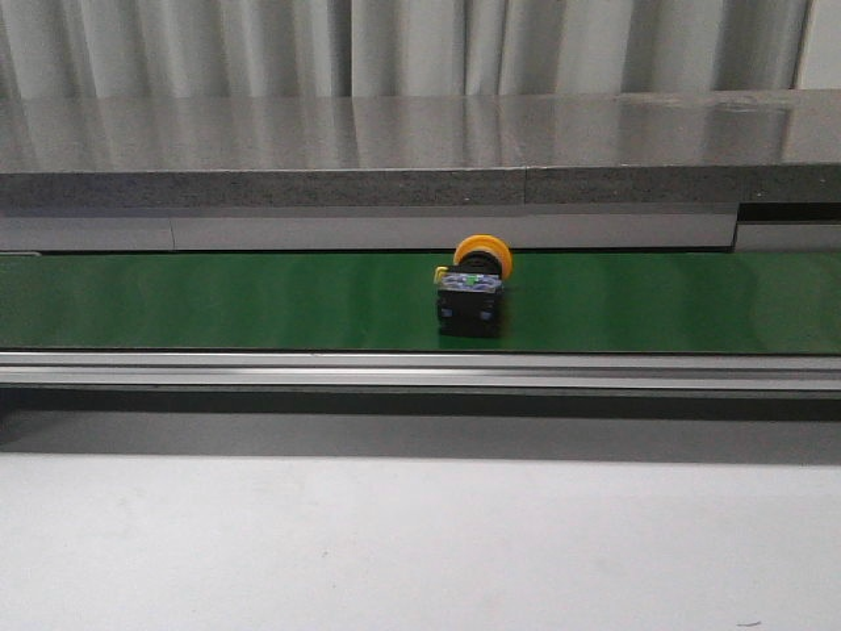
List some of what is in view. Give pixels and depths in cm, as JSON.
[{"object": "white curtain", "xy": [50, 49], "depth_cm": 125.4}, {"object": "grey granite counter", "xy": [58, 153], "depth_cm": 130.1}, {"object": "green belt conveyor", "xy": [363, 320], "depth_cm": 39.1}]
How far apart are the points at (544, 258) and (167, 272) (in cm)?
27.3
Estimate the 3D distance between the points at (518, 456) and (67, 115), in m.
1.296
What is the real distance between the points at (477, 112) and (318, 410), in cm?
95.0
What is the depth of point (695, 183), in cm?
64.0
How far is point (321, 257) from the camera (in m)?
0.484
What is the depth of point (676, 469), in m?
0.363
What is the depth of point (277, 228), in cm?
69.3
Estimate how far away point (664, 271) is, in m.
0.451
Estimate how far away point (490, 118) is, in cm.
123.8
